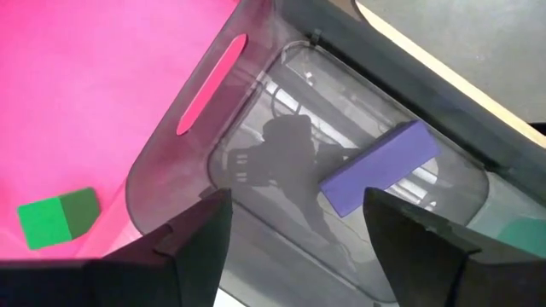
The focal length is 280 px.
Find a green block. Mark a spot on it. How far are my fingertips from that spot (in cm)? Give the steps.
Where the fingertips would meet: pixel (298, 201), depth ≈ 10.9 cm
Green block: pixel (57, 217), depth ≈ 17.4 cm
Ahead = object depth − fingertip depth = 17.4 − 10.9 = 6.5 cm
Right of the fingertips ≈ -14.6 cm
Down from the fingertips ≈ 2.2 cm
Straight-line distance = √(ahead² + right² + down²) = √(6.5² + (-14.6)² + 2.2²) = 16.1 cm
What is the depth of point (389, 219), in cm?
8.6
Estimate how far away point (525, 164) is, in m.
0.151
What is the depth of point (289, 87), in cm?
19.1
